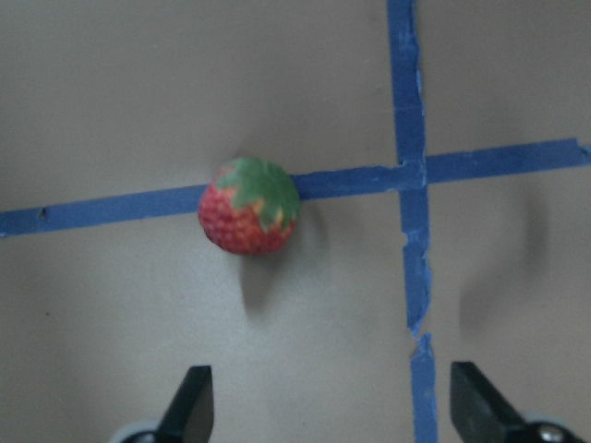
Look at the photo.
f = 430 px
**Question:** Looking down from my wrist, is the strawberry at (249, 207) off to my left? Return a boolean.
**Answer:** true

